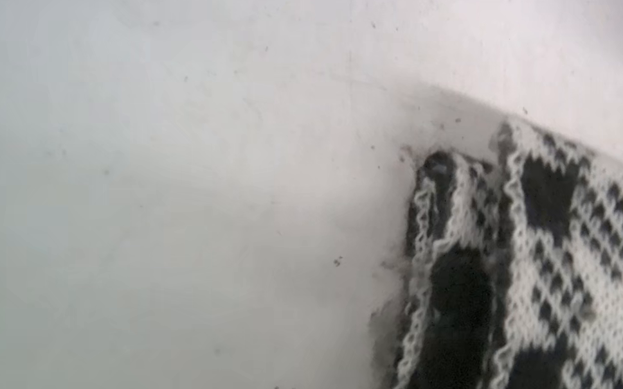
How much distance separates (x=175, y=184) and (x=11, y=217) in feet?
0.112

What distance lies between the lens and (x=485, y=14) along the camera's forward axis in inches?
5.90

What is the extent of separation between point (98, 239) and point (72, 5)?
5.5 cm

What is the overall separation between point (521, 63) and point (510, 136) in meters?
0.059

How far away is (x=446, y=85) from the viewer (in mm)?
143

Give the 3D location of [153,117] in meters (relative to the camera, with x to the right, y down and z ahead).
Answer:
(-0.038, -0.017, 0.130)

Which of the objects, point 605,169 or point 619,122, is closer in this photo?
point 605,169

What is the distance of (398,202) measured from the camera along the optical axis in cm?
13.3

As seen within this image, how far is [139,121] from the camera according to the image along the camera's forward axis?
129 millimetres

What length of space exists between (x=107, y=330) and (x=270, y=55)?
0.264 ft

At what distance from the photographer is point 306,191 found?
0.131 metres

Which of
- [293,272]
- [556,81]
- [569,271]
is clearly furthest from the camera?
[556,81]

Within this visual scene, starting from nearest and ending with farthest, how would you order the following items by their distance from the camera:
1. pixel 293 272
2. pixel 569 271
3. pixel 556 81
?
pixel 569 271 < pixel 293 272 < pixel 556 81

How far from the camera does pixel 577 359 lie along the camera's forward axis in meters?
0.093

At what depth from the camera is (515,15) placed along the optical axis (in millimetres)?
151

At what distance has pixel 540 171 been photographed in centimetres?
10.2

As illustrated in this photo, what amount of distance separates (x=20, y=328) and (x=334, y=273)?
0.238 ft

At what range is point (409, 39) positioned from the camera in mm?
144

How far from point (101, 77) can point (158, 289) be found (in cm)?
5.1

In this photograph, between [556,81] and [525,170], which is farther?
[556,81]

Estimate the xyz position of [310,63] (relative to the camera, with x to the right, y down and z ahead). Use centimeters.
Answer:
(0.2, -3.6, 13.8)

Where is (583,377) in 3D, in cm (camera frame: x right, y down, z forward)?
(6.8, 4.3, 9.2)

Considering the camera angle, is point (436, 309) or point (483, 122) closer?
point (436, 309)
